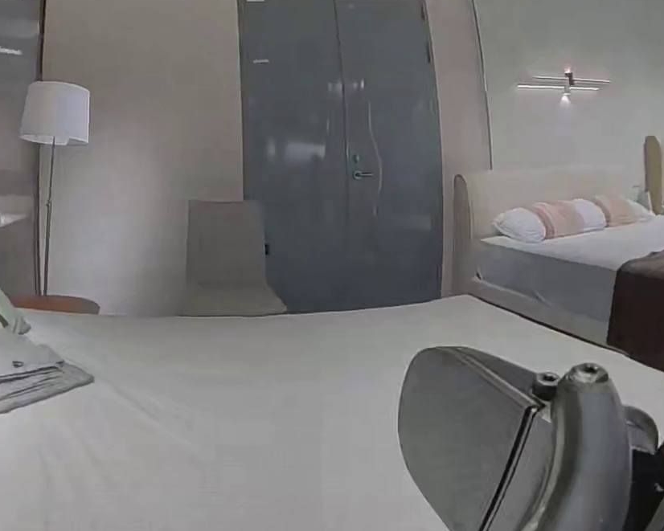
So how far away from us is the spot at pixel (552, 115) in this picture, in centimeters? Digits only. 352.6
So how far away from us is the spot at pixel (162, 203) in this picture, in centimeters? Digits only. 278.1
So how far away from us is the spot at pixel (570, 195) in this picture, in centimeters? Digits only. 337.2
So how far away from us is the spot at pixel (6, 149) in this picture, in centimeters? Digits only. 197.7
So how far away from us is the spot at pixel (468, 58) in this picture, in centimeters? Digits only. 325.2
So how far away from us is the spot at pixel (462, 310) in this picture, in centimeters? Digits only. 151.6
